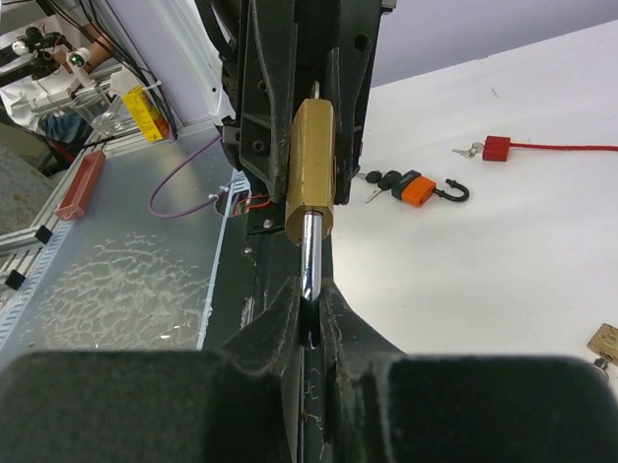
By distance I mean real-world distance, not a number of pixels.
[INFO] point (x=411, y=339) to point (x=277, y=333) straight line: 33.5 centimetres
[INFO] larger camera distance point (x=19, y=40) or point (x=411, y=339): point (x=19, y=40)
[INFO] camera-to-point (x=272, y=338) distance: 8.5 centimetres
